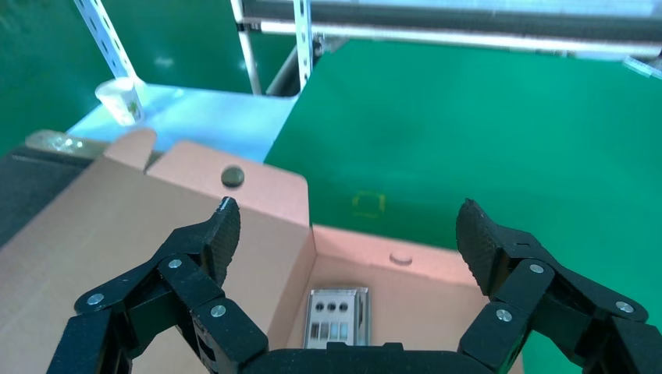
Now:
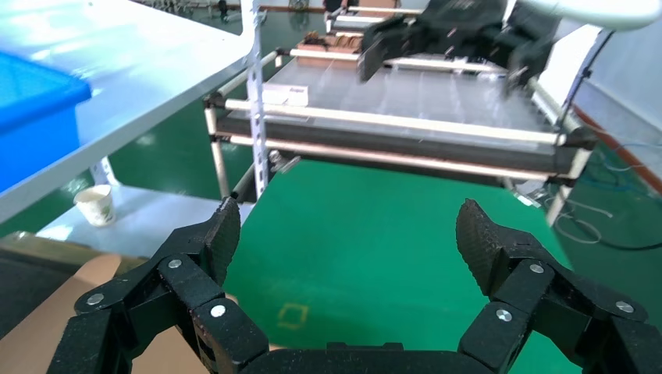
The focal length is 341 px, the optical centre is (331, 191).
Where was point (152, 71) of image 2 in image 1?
out of view
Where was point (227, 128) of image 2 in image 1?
[256, 13]
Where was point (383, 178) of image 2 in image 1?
[456, 54]
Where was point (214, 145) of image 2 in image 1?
[242, 35]
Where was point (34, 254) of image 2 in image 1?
[66, 153]
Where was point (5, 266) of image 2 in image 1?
[37, 165]
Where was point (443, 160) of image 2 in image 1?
[523, 37]
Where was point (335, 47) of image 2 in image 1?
out of view
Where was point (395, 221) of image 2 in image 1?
[478, 100]
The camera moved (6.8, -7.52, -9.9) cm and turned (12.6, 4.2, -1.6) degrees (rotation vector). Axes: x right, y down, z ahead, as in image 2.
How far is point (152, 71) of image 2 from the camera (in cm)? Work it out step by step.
Match in image 1: out of view, so can't triangulate
Depth: about 46.7 cm
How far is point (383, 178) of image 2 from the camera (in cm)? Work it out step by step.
Match in image 1: (456, 54)
Lens distortion: small
Corrected for the turn = (456, 54) rotated by (-12.6, -4.2, 1.6) degrees = (424, 140)
Disparity in x = 424 - 383 = 41 px
Pixels from centre = 424 - 331 = 93 px
Depth = (focal length * move right - pixels from centre * move ahead) / disparity = (341 * 6.8 - 93 * (-9.9)) / 41 = (2318.8 - (-920.7)) / 41 = 3239.5 / 41 = 79.0 cm
